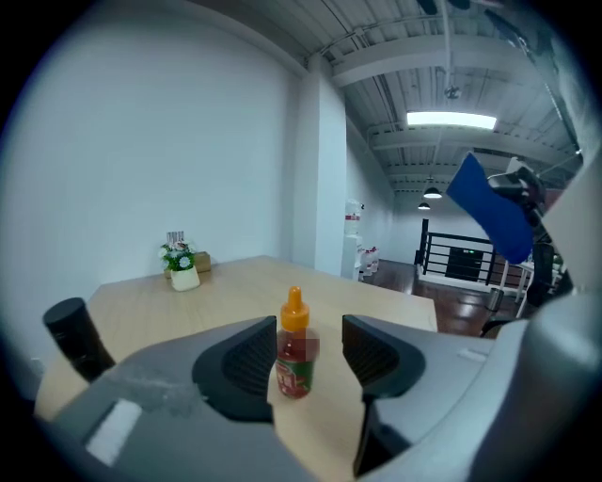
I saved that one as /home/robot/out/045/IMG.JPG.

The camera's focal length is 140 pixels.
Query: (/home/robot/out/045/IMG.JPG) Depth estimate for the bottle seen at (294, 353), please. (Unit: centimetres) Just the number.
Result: 13.1
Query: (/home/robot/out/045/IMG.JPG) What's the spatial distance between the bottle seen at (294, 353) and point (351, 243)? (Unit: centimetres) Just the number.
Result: 170.3
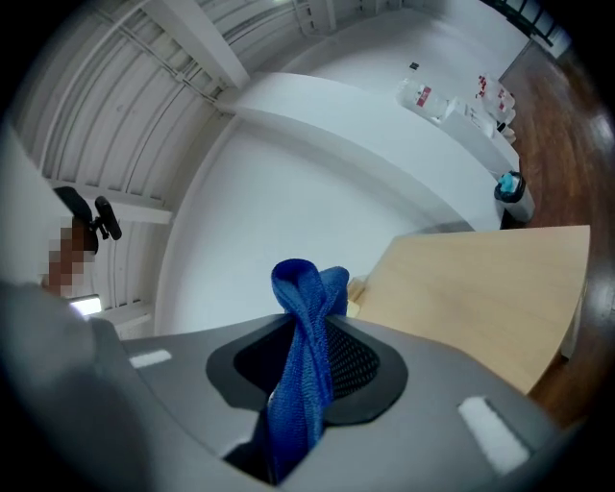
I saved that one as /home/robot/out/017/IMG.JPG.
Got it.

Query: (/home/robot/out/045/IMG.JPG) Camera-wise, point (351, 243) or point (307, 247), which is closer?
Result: point (307, 247)
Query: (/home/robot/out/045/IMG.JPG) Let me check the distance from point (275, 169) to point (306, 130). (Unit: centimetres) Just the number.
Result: 48.9
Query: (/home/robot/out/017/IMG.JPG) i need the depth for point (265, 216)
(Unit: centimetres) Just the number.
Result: 115.2
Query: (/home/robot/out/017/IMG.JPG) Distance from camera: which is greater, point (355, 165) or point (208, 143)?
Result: point (208, 143)
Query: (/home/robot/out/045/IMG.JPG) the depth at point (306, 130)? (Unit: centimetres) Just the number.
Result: 104.8
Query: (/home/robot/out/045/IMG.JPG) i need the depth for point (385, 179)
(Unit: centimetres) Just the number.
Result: 373.4
